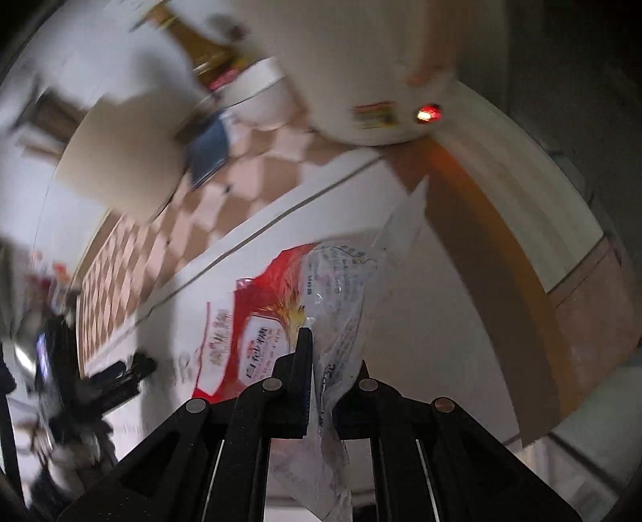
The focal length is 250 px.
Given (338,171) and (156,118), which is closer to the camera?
(338,171)

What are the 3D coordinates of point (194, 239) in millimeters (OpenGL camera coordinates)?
(-124, 33, -220)

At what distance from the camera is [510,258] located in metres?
0.107

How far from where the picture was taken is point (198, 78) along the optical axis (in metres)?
0.246

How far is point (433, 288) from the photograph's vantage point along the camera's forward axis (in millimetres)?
122

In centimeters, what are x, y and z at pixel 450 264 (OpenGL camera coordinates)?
(7.1, 0.4, -12.2)

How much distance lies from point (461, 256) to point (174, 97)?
42.8 cm

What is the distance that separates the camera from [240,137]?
235mm

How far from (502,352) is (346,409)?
8.9 centimetres

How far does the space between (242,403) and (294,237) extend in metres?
0.119

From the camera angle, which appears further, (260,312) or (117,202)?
(117,202)

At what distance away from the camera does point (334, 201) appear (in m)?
0.161

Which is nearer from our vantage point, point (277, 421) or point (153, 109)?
point (277, 421)

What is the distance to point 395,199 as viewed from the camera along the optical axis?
14.4cm

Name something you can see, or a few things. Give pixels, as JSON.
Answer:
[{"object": "red-and-clear wrapper", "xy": [280, 304]}]

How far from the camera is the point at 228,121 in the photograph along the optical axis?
0.841 feet

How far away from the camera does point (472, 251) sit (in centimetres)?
11.8

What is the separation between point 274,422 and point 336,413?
2.0cm
